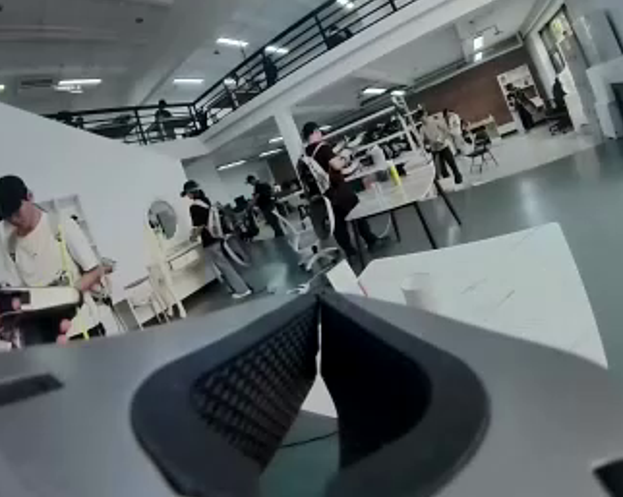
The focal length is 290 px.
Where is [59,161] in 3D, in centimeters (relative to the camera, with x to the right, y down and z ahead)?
(-305.2, -81.8, 282.0)

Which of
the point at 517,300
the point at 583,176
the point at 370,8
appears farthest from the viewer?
the point at 370,8

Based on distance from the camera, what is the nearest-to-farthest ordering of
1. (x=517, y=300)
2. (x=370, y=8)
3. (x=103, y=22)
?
(x=517, y=300), (x=370, y=8), (x=103, y=22)

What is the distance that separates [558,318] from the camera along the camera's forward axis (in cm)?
49.4

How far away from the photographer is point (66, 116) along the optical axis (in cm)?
429.8

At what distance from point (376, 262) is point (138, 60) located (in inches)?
355.54

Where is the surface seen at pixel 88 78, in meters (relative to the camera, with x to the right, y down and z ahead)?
(-6.359, -4.201, 6.058)

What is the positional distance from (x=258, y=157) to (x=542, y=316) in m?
6.670

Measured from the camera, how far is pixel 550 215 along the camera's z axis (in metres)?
2.191

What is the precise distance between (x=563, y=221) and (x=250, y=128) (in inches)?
202.98

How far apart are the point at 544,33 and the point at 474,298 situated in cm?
644.4

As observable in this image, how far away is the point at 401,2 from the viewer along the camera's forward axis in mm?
3157

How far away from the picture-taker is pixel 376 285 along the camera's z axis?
1015mm

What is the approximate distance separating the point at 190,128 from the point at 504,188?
6163 mm

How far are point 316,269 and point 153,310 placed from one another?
219.4 cm

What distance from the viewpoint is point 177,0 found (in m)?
4.828

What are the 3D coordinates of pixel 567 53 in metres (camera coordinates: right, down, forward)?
(3.858, -2.580, 2.745)

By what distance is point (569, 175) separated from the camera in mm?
2625

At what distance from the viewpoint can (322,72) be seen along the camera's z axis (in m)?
4.023

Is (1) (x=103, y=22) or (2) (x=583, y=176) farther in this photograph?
(1) (x=103, y=22)

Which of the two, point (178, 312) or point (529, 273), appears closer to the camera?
point (529, 273)

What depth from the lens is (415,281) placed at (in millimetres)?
729

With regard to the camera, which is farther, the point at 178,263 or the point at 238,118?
the point at 238,118
